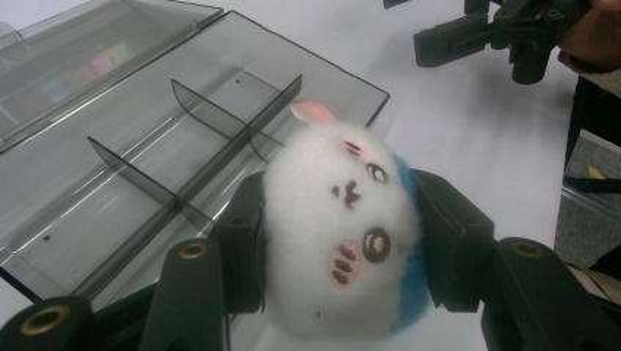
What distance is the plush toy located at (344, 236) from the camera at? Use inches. 2.6 in
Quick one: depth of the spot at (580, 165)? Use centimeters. 142.8 cm
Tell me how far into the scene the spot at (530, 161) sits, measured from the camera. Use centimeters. 25.6 cm
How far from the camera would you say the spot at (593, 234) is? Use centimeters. 118.8 cm
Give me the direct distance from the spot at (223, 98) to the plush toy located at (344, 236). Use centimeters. 18.9 cm
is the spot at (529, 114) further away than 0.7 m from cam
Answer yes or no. No
